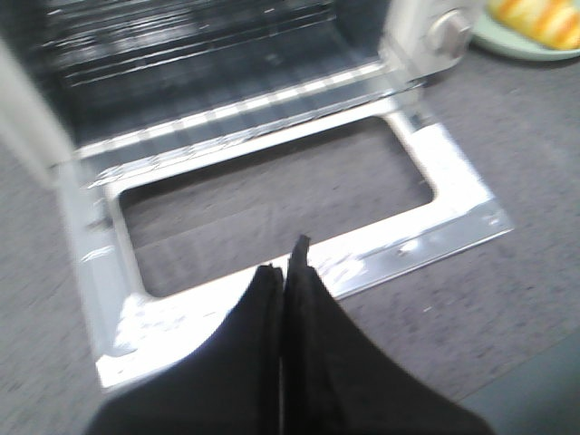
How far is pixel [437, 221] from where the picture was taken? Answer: That's 31.4 centimeters.
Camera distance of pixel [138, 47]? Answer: Around 38.2 centimeters.
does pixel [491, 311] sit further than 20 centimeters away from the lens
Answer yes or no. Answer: yes
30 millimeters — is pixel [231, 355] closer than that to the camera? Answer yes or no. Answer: no
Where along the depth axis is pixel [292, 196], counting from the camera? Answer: 36.1 centimeters or so.
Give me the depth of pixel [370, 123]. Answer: Depth: 40.3 centimeters.
